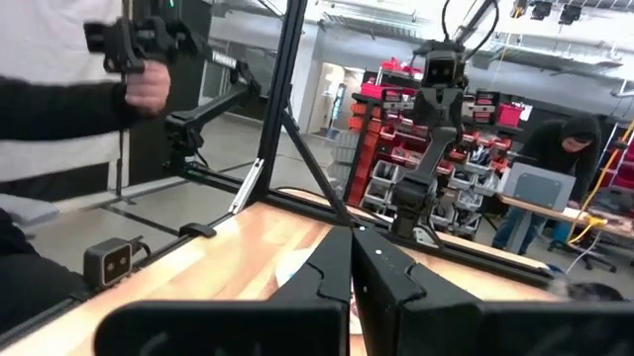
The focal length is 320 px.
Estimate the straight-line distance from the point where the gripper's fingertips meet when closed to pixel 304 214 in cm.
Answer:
67.1

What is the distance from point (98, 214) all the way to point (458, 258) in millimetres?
2386

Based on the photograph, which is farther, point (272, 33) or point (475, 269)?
point (272, 33)

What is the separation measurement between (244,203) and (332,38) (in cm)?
456.2

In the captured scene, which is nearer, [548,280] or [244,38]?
[548,280]

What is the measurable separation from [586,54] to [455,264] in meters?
4.570

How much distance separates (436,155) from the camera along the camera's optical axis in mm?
736

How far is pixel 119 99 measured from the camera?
55.1 cm

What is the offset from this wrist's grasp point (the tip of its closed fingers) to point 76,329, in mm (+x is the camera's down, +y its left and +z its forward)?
(135, 258, 216)

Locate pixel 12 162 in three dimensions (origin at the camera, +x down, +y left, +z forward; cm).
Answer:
(-9.6, 172.0, 178.7)

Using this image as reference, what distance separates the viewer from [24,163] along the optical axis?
1843 millimetres

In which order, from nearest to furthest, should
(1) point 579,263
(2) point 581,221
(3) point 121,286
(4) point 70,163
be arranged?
(3) point 121,286 → (2) point 581,221 → (4) point 70,163 → (1) point 579,263

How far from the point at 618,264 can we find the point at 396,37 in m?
3.766

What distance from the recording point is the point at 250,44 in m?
4.566

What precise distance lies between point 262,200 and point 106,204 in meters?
2.159

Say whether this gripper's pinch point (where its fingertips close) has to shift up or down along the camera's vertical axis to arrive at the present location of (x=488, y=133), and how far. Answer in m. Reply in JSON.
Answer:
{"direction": "up", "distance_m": 0.318}

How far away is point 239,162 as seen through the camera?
11.133ft

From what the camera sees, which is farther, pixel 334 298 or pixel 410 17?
pixel 410 17

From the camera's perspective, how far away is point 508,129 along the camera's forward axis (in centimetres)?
201.7

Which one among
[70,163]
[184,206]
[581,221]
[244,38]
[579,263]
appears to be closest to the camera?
[581,221]

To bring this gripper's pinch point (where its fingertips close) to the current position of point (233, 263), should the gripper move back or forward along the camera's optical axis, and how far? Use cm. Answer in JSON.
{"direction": "forward", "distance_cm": 39.9}

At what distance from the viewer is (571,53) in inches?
151.66

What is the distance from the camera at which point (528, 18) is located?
375.0 centimetres

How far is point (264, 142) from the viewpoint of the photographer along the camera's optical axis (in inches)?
29.91

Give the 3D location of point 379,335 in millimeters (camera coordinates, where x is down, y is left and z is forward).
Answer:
(35, -13, 71)

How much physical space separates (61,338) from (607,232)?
8.357 ft

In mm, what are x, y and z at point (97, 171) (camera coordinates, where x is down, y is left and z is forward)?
(-59, 1610, 2316)
